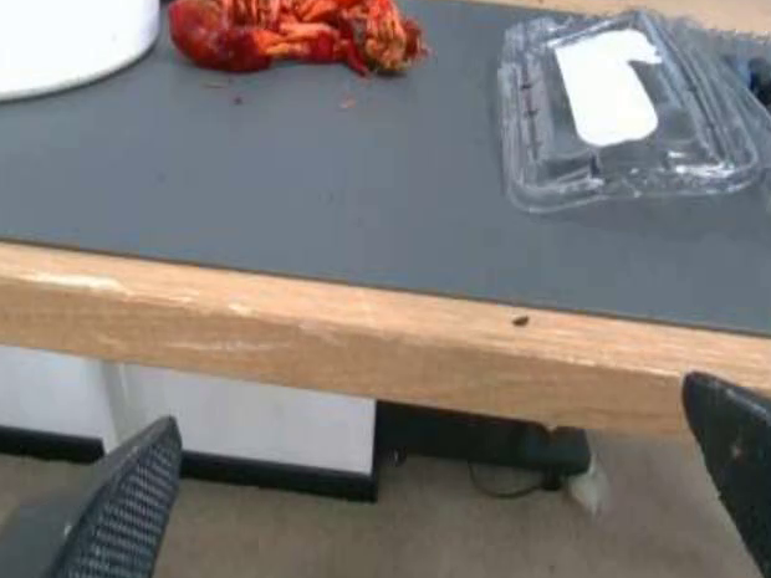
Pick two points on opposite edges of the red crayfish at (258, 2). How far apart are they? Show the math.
Real size ≈ 13.2 cm
Edge pixels: (171, 0), (397, 6)
Size in the image = sqrt((397 - 171)^2 + (6 - 0)^2) = 226 px
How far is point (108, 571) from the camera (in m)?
0.093
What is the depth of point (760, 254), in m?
0.249
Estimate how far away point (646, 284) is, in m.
0.226
